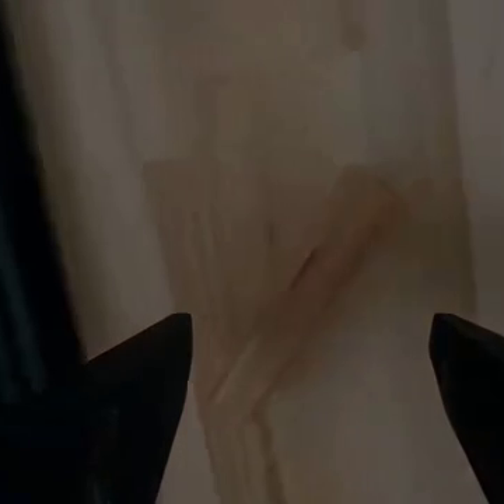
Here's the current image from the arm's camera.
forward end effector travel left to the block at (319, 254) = 3.2 cm
